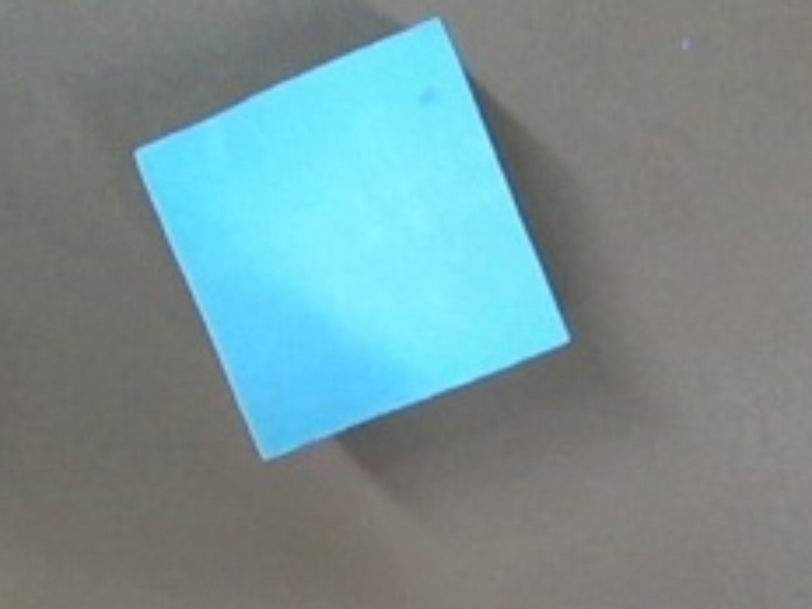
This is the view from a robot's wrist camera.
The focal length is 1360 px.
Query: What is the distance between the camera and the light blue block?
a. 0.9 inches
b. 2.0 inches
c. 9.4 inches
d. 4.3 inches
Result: c
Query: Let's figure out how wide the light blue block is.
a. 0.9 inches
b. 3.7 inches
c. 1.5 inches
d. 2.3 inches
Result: d
